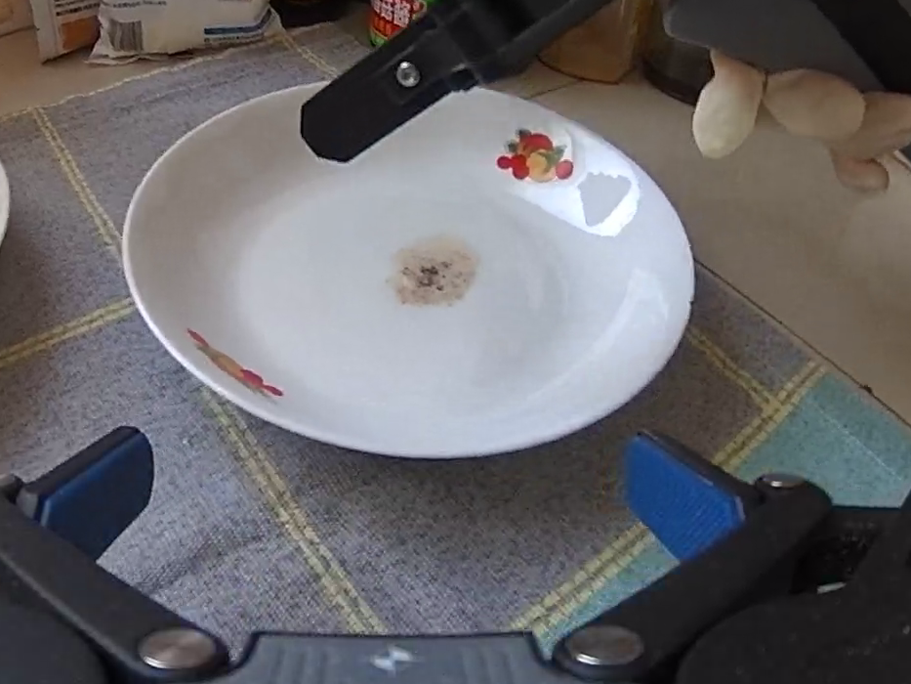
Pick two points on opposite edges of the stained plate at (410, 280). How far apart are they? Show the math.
True size ≈ 17.0 cm
Edges: (125, 268), (693, 278)
Size in pixels = √((693 - 125)² + (278 - 268)²) = 568 px
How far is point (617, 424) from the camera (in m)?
0.215
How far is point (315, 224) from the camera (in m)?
0.274
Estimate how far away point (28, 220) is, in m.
0.268
